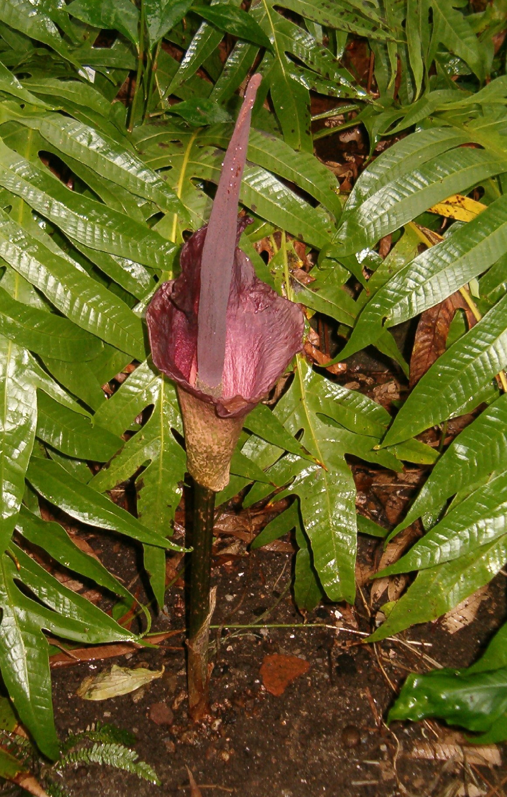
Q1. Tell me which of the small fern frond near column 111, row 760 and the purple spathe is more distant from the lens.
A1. small fern frond

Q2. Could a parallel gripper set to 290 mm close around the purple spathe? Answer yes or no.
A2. Yes.

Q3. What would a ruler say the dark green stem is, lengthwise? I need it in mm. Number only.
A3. 225

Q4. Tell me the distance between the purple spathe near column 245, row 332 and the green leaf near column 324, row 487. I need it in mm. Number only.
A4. 233

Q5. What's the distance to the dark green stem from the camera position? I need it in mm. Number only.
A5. 1019

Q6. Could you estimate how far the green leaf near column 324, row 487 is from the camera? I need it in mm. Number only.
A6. 1066

